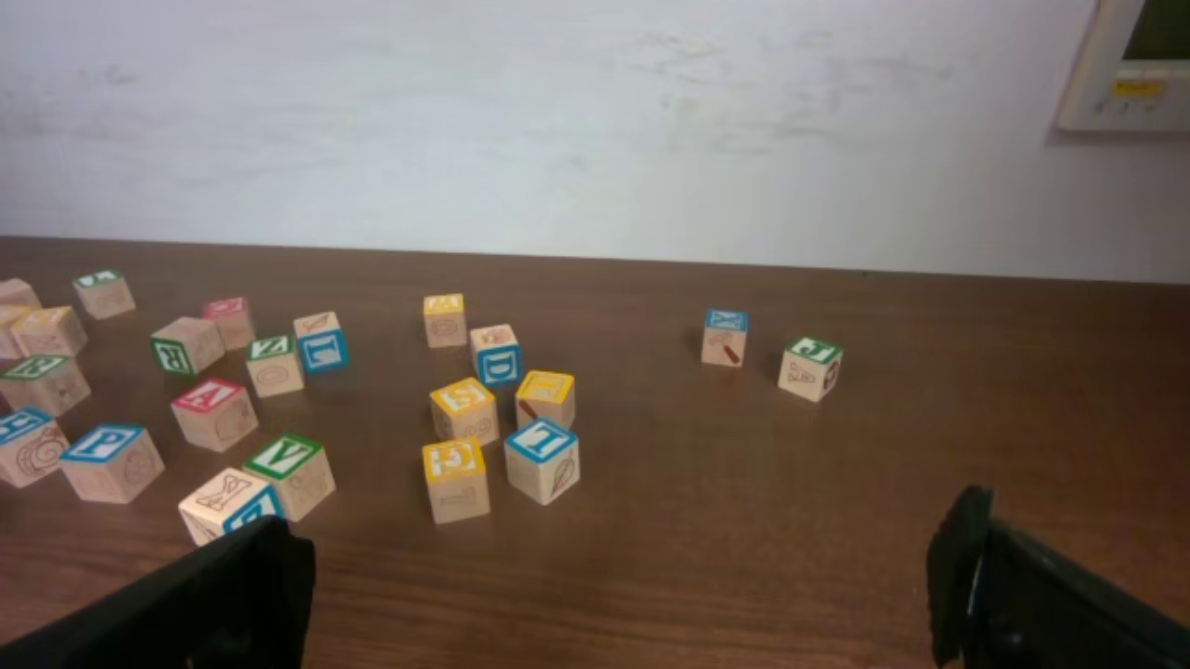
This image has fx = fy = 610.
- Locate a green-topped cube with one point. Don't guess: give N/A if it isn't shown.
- (809, 368)
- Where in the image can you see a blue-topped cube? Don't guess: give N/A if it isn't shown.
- (727, 337)
